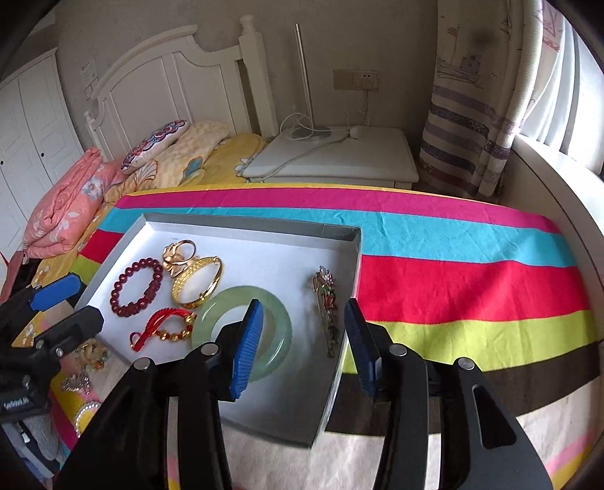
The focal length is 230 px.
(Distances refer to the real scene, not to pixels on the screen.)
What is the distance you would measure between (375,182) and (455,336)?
524 mm

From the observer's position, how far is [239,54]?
25.79 inches

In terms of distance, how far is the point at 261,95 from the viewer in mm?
785

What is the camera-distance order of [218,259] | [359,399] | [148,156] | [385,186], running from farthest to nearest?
1. [148,156]
2. [385,186]
3. [218,259]
4. [359,399]

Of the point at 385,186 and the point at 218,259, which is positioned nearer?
the point at 218,259

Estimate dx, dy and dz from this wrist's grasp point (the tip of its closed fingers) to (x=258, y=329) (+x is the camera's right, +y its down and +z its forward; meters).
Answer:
(-0.023, 0.002, -0.023)

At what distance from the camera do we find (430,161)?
0.56 meters

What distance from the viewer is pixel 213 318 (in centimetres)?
16.8

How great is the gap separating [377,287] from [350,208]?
0.10m

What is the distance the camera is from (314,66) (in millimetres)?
692

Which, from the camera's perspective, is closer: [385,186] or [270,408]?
[270,408]

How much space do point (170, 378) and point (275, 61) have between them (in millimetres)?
1022

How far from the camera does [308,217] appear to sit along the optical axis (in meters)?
0.26

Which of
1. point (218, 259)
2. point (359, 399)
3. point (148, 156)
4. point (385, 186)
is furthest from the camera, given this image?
point (148, 156)

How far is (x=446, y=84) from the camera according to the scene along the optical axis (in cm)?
40.9

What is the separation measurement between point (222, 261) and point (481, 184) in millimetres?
497

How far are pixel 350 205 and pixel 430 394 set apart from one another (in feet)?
0.73

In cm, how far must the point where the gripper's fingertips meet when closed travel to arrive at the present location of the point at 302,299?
5.5

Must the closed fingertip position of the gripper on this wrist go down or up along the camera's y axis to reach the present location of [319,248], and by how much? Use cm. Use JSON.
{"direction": "up", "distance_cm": 3.7}

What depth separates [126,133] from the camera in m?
1.03

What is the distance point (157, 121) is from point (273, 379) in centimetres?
137.4

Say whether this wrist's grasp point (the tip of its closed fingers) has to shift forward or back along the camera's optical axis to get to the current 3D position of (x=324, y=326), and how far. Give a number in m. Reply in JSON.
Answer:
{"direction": "forward", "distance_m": 0.032}

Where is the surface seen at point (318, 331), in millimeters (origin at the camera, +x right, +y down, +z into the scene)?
(11, 60, 163)

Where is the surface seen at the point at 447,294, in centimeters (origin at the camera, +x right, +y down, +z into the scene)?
(12.2, 3.8, 16.8)

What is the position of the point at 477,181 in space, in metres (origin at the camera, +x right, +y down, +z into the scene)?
(0.375, -0.146, 0.382)

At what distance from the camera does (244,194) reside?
30.6cm

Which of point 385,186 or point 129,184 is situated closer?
point 385,186
